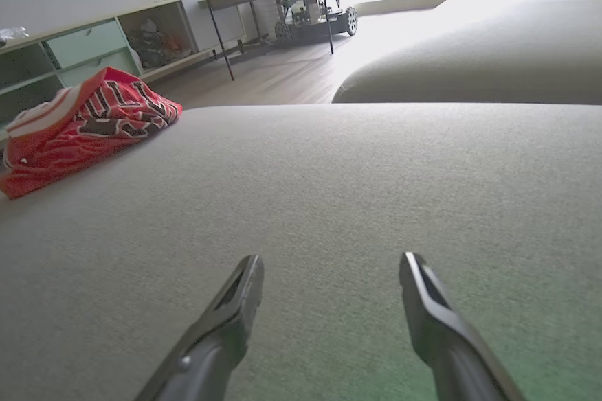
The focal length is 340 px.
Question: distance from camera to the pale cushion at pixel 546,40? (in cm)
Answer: 52.8 centimetres.

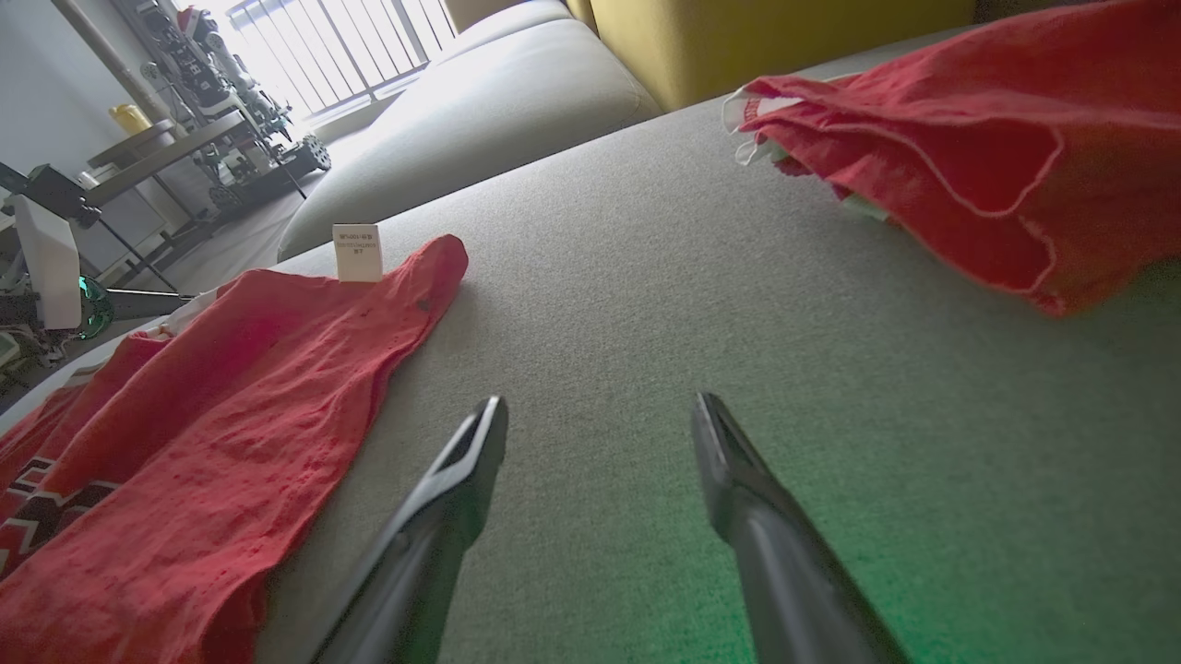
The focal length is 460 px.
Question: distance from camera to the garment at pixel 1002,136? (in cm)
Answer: 11.2 centimetres.

